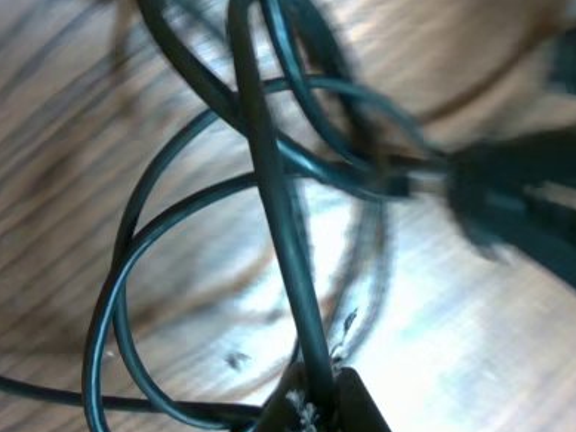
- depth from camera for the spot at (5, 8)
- Maybe 0.134 meters.
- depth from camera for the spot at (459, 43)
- Maybe 0.173 meters.
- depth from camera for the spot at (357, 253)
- Maybe 0.189 meters.
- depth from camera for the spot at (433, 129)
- Maybe 0.181 meters.
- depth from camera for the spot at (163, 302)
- Maybe 0.172 meters.
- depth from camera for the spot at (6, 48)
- Maybe 0.137 meters.
